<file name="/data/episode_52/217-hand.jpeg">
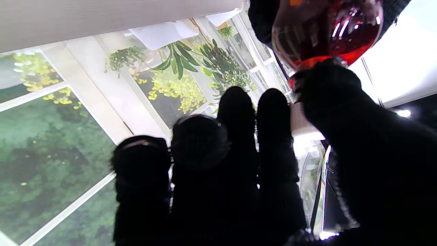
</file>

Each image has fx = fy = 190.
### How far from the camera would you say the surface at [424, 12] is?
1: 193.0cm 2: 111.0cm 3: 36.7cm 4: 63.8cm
1

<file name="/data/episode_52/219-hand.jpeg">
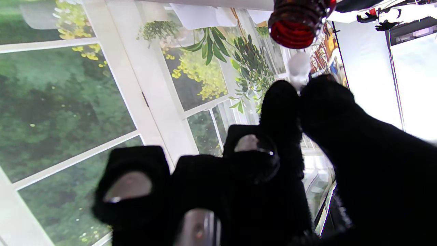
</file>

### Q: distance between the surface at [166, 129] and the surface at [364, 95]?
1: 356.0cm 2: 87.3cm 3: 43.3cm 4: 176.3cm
1

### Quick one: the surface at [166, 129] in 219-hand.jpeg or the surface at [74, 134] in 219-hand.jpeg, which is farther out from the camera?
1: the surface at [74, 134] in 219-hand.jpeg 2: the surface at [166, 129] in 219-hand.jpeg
2

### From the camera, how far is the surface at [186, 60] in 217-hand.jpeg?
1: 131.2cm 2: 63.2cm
2

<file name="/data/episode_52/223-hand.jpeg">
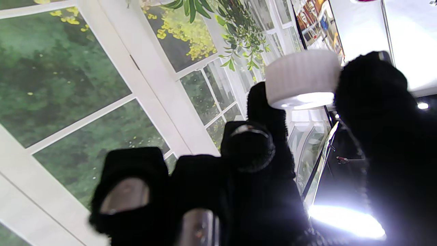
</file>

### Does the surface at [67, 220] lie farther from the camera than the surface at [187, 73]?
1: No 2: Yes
1

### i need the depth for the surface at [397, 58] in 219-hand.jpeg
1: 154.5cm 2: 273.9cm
2

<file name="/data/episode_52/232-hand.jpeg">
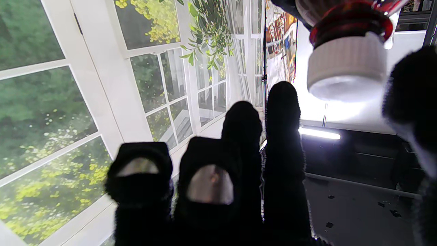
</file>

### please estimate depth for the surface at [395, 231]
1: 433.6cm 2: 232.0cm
2

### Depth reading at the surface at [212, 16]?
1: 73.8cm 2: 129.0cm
1

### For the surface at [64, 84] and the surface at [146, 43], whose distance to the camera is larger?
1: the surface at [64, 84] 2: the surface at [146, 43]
2

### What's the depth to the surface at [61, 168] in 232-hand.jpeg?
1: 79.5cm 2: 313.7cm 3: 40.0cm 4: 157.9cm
3

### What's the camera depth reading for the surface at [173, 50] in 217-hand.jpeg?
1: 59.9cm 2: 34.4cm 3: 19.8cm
1

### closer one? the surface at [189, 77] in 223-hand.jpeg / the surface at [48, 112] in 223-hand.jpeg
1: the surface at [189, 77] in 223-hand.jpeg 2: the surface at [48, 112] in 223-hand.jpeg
2

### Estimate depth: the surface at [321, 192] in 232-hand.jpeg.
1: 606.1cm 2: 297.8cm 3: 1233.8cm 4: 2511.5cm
2

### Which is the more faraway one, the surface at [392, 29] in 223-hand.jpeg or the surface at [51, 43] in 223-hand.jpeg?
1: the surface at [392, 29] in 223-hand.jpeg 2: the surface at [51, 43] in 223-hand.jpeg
1

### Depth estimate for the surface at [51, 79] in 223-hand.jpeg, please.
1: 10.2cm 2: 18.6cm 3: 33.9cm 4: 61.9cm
3

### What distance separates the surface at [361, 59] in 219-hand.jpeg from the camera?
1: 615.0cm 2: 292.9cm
2

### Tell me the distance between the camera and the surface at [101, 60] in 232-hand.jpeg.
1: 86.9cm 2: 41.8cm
2

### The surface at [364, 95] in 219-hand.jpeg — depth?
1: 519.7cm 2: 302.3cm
2

